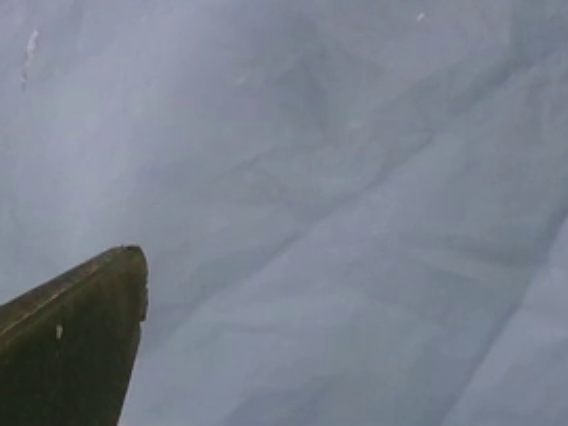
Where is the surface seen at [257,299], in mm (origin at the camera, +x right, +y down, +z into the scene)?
(-9, 33, 323)

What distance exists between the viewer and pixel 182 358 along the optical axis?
0.326 metres

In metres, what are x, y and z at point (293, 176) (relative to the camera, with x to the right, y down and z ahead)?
(0.004, -0.014, 0.314)

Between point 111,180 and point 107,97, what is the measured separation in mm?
31

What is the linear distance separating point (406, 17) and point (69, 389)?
220 mm

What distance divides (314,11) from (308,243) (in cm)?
8.8

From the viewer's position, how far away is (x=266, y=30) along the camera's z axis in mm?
303

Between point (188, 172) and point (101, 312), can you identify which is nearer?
point (101, 312)

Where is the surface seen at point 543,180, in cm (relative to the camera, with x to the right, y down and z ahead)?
(10.5, -1.3, 32.0)

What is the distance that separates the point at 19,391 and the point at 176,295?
211 millimetres

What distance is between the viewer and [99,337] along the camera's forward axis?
0.446 feet

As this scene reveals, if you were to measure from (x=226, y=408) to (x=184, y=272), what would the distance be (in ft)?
0.187

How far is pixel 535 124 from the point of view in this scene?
0.315 meters

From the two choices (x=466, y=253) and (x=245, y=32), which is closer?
(x=245, y=32)

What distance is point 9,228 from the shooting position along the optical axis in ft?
1.025

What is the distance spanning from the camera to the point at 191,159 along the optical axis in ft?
1.021

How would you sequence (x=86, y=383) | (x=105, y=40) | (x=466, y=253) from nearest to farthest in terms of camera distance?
1. (x=86, y=383)
2. (x=105, y=40)
3. (x=466, y=253)

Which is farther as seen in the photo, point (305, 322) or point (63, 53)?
point (305, 322)

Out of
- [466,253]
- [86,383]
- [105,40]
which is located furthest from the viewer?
[466,253]

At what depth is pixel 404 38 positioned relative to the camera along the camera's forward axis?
306mm

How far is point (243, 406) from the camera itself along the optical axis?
0.331m

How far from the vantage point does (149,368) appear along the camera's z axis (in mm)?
325

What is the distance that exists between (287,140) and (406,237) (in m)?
0.060
